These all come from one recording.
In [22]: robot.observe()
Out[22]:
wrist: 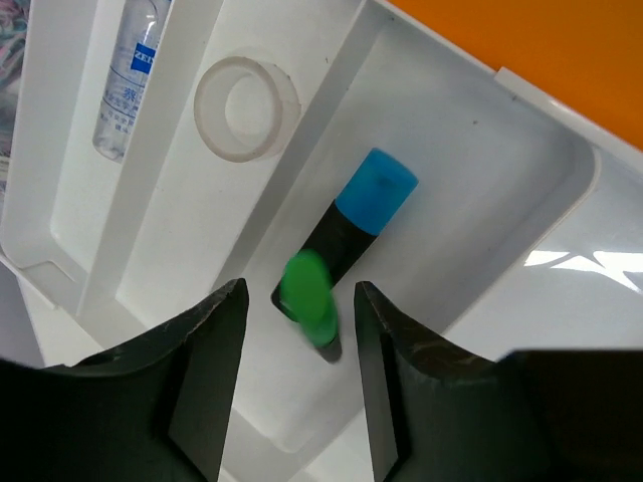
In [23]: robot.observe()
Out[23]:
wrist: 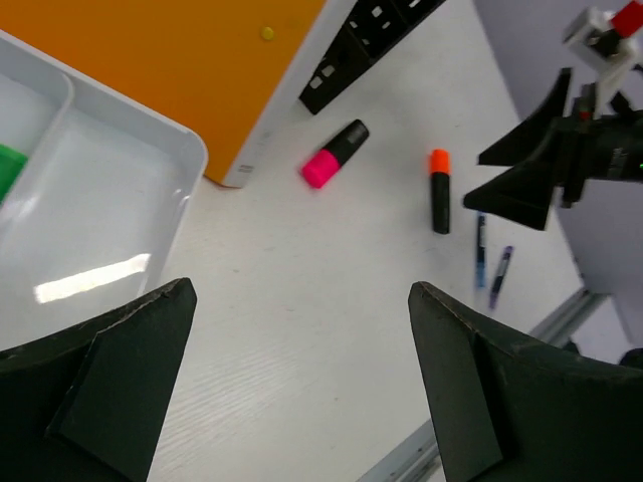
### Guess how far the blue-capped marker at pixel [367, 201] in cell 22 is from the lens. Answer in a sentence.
The blue-capped marker at pixel [367, 201] in cell 22 lies at roughly 7.1 inches from the camera.

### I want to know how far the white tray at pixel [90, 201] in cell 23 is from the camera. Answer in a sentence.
The camera sees the white tray at pixel [90, 201] in cell 23 at a depth of 10.3 inches.

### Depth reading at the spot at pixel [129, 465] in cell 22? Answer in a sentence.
From the lens, the spot at pixel [129, 465] in cell 22 is about 2.5 inches away.

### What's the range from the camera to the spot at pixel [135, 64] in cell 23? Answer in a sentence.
As far as I can tell, the spot at pixel [135, 64] in cell 23 is 10.2 inches from the camera.

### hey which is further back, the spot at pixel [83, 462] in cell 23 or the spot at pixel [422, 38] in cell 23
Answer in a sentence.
Of the spot at pixel [83, 462] in cell 23 and the spot at pixel [422, 38] in cell 23, the one with the larger depth is the spot at pixel [422, 38] in cell 23.

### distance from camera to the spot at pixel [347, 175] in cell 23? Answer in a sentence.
The z-distance from the camera to the spot at pixel [347, 175] in cell 23 is 15.9 inches.

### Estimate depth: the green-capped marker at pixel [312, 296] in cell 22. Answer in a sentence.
The green-capped marker at pixel [312, 296] in cell 22 appears at a camera distance of 7.9 inches.

